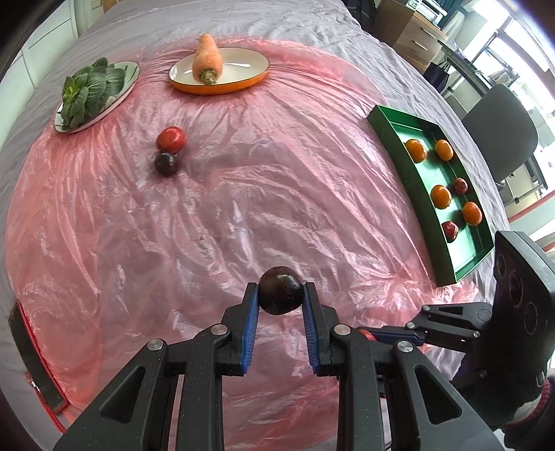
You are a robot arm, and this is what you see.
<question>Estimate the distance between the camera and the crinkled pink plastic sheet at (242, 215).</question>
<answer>19.8 centimetres</answer>
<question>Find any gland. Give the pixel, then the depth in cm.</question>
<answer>Not found</answer>
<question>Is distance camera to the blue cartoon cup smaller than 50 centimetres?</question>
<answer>Blue cartoon cup not found</answer>
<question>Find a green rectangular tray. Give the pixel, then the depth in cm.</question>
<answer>(399, 152), 26.4 centimetres</answer>
